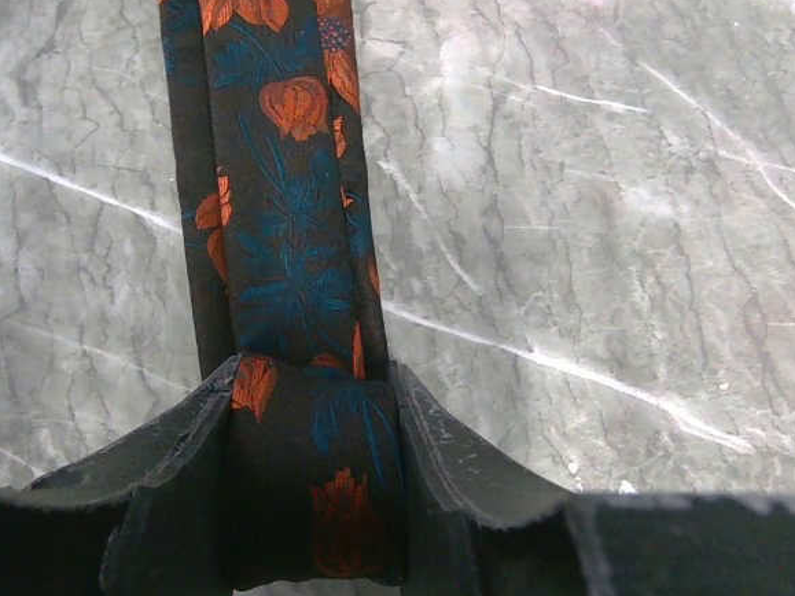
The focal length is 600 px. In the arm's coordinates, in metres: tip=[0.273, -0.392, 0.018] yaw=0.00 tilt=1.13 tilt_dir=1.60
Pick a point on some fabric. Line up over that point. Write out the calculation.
Fabric: at (254, 26)
Going straight down, the gripper lands at: (324, 375)
Offset right in the picture ≈ -0.020 m
Offset up in the picture ≈ 0.096 m
Picture right, in the arm's axes = (cos(yaw), sin(yaw)) = (cos(0.00), sin(0.00)) = (1.000, 0.000)
Picture up, in the arm's axes = (-sin(yaw), cos(yaw)) = (0.000, 1.000)
Move = offset right × picture right + offset up × picture up = -0.020 × (1.000, 0.000) + 0.096 × (0.000, 1.000) = (-0.020, 0.096) m
New position = tip + move = (0.273, -0.392) + (-0.020, 0.096) = (0.253, -0.296) m
Length of the move = √((-0.020)² + 0.096²) = 0.098 m
Already lined up (within 0.02 m)? 0.098 ≥ 0.02, so no
